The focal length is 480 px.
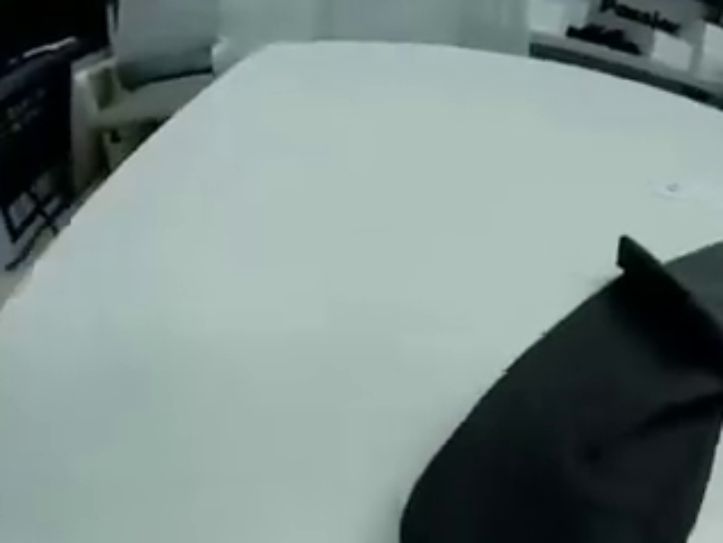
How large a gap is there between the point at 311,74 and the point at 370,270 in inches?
17.94

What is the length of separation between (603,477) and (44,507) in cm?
20.1

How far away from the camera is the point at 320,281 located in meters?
0.238

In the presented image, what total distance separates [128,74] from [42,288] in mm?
2015

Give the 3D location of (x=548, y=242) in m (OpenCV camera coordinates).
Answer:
(0.111, -0.020, 0.276)

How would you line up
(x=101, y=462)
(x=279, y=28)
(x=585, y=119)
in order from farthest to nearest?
(x=279, y=28)
(x=585, y=119)
(x=101, y=462)

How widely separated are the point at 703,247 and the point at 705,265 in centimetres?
3.5

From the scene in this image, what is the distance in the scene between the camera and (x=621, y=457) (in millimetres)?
142

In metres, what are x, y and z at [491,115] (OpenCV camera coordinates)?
(0.131, -0.169, 0.480)

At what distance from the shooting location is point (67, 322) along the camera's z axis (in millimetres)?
217

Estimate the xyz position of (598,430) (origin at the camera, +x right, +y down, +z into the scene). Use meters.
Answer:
(0.084, 0.054, 0.150)

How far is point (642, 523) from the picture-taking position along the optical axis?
12.1 cm

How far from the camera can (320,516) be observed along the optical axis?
139 millimetres

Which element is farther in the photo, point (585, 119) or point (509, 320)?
point (585, 119)

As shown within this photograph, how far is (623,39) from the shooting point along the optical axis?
70.51 inches

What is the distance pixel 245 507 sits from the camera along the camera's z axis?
0.142m

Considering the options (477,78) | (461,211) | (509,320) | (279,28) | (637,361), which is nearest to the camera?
(637,361)

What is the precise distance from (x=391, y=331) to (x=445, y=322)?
26 millimetres

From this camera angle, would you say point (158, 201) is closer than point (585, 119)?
Yes

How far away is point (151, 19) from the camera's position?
1.738 m

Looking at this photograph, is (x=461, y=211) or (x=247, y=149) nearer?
(x=461, y=211)

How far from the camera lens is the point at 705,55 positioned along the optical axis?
5.731 ft

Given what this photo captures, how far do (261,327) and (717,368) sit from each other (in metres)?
0.209
